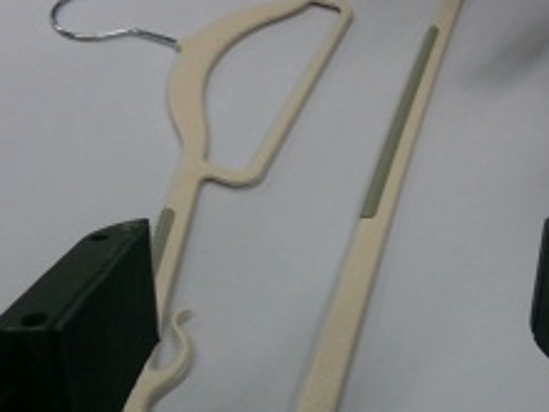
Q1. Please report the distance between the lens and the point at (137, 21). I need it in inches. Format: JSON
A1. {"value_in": 11.9}

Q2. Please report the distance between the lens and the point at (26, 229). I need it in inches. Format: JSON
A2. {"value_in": 8.4}

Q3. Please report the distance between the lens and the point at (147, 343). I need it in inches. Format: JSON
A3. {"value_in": 3.7}

